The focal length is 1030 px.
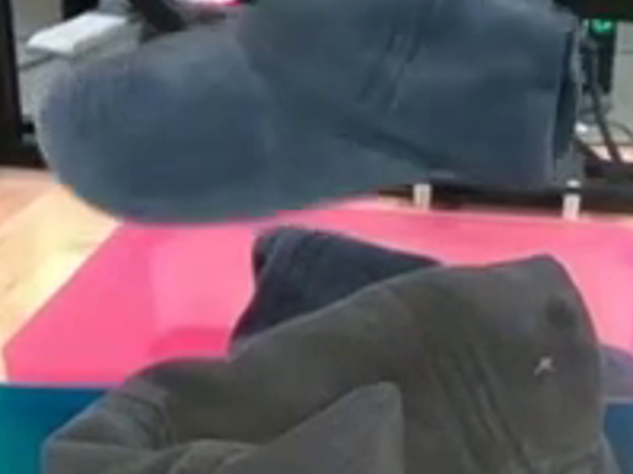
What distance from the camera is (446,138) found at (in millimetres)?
322

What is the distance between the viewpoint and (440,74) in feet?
1.047

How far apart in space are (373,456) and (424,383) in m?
0.181

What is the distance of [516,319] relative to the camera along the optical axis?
0.286 m

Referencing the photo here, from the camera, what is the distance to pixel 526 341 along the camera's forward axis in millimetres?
282

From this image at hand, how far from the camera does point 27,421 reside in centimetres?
37.2

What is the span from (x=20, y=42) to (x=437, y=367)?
0.655 metres

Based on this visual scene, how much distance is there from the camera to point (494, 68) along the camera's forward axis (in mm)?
316

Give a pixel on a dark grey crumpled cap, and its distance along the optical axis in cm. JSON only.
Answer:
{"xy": [475, 402], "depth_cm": 26.8}

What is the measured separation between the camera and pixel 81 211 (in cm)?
73.8

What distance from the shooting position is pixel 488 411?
267 mm

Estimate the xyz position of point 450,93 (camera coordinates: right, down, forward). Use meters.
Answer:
(0.042, -0.044, 0.319)

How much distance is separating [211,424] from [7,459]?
0.118m

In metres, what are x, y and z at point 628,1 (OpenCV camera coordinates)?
(0.342, -0.262, 1.100)
